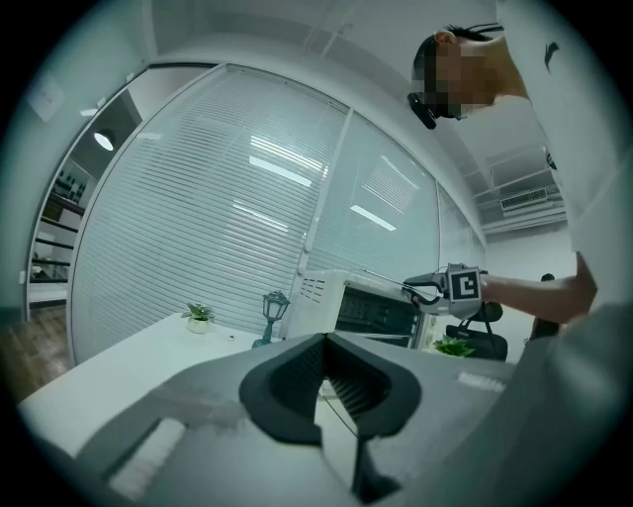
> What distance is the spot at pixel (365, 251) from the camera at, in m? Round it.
0.72
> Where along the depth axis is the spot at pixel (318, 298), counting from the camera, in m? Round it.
0.32
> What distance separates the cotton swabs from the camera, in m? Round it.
Not in view
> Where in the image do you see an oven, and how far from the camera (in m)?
(367, 307), 0.58m
